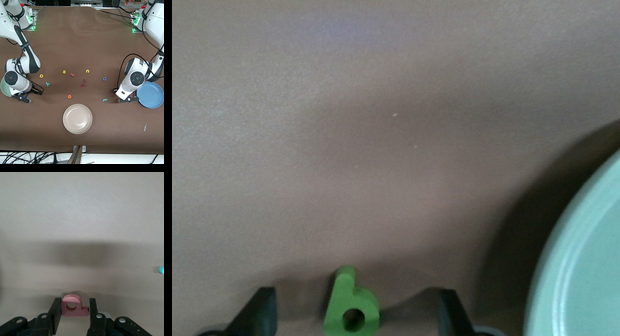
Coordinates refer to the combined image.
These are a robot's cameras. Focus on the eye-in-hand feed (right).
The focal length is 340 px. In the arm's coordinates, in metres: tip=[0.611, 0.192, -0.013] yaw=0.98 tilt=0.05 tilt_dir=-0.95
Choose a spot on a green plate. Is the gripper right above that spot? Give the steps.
Green plate: pixel (604, 283)
Spot straight below the gripper: (359, 302)
Error right in the image ≈ 0.110 m
Error up in the image ≈ 0.015 m
Image right, in the arm's axes = (cos(yaw), sin(yaw)) = (cos(0.98), sin(0.98)) = (0.557, 0.830)
Image up, in the arm's axes = (-sin(yaw), cos(yaw)) = (-0.830, 0.557)
Move = error right × image right + error up × image up = 0.110 × (0.557, 0.830) + 0.015 × (-0.830, 0.557) = (0.049, 0.100) m
Target = tip + move = (0.611, 0.192) + (0.049, 0.100) = (0.660, 0.292) m
Distance to move = √(0.049² + 0.100²) = 0.111 m
Lined up (within 0.02 m)? 0.111 ≥ 0.02, so no
